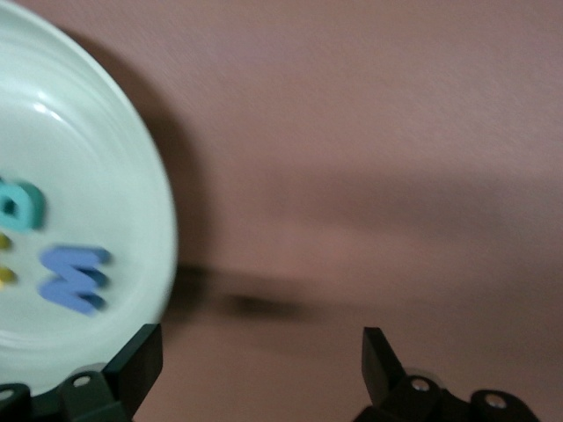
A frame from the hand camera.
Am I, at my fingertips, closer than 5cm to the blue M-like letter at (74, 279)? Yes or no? no
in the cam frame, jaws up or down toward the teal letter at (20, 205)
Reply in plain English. Nudge it up.
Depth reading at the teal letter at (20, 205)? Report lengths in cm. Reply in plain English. I'd estimate 17.2cm.
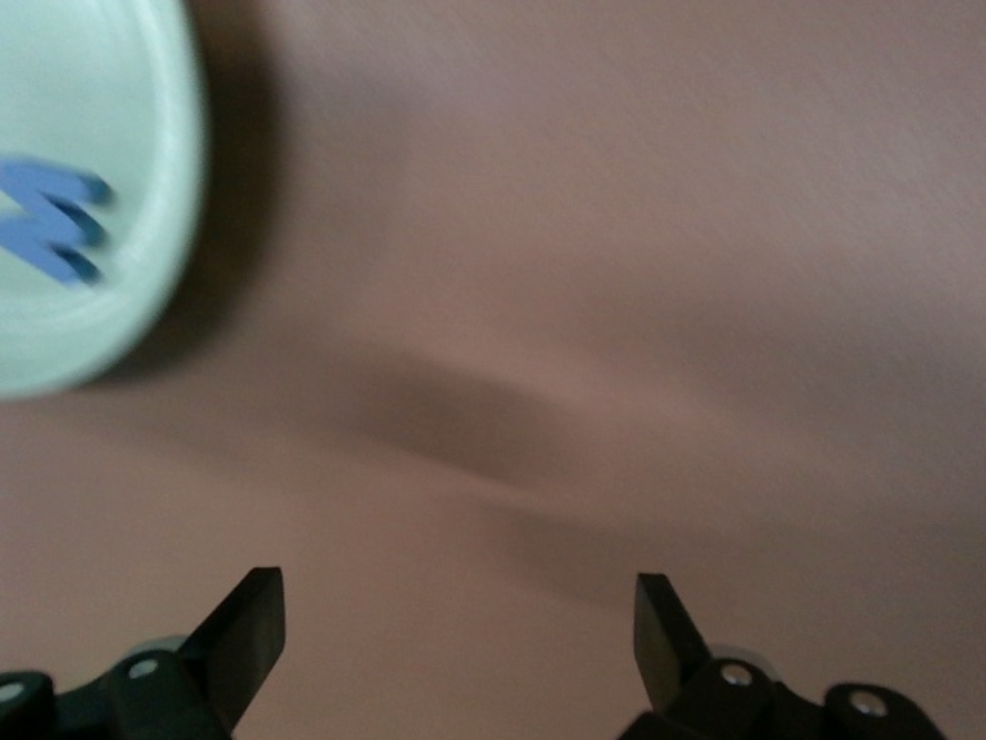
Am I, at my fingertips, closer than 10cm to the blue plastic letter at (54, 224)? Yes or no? no
